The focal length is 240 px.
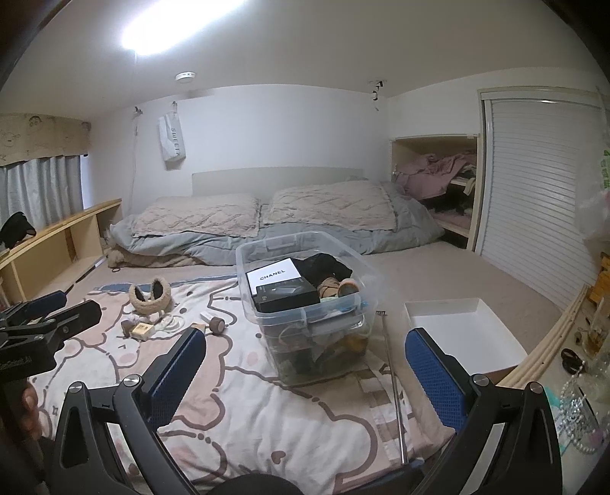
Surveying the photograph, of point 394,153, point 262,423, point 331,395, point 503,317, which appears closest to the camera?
point 262,423

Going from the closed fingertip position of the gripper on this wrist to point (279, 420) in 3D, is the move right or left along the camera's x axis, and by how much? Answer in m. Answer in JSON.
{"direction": "left", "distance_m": 0.050}

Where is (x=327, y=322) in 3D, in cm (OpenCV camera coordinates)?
(3.2, 9.5, 36.3)

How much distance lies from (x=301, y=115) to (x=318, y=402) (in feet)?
4.994

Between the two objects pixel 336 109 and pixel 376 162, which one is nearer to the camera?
pixel 336 109

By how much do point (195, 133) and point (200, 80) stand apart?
1.153ft

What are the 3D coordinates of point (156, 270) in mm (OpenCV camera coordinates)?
(-710, 38, 949)

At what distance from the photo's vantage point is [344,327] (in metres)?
0.360

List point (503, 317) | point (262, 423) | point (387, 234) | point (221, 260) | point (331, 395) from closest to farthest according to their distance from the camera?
point (262, 423), point (331, 395), point (503, 317), point (221, 260), point (387, 234)

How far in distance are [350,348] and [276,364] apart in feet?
0.532

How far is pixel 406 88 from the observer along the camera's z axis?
1.107 metres

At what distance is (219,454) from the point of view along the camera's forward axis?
0.874 feet

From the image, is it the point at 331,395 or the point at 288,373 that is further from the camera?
the point at 288,373

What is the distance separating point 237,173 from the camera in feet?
4.443

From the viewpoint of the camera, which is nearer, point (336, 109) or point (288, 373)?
point (288, 373)

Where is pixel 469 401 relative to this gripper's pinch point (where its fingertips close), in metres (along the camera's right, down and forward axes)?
(0.057, 0.014, -0.071)

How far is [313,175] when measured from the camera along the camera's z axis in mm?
1472

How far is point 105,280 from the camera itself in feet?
2.592

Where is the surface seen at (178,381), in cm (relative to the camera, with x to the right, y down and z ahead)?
(-5.4, 5.0, 7.8)

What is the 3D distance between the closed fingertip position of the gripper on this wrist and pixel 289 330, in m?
0.247

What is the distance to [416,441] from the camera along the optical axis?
0.264 m

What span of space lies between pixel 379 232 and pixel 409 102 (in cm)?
95.5

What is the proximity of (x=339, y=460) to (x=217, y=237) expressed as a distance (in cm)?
98.6

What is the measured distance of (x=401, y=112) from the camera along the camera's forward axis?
1.286 metres

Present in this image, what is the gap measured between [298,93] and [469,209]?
1279 mm

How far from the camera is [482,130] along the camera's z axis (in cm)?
74.1

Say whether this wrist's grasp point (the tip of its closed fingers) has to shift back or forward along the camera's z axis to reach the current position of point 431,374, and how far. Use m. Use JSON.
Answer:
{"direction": "back", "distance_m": 0.046}
